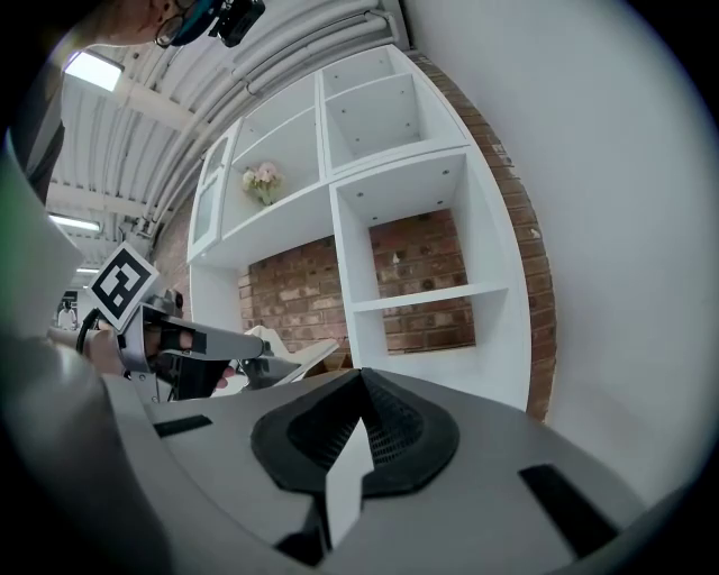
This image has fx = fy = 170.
### From the camera, how far is point 230,249? [meters] Answer in a sentence.
It's 0.531 m away.

### From the camera, how far is point 493,193? [meters] Answer in a sentence.
It's 0.219 m away.

### From the camera, how far is point 228,176? [meters] Answer in a sentence.
It's 0.476 m away.

### From the camera, how far is point 208,233? [meters] Answer in a sentence.
It's 0.461 m away.

### From the camera, how far is point 363,261? [meters] Answer in a sentence.
It's 0.409 m away.

### From the camera, how far is point 357,188? [meters] Answer in a sentence.
It's 0.326 m away.

### How far is it from point 352,130 over to point 363,261? [meters] Tell me briefly.
Just about 0.482 m.

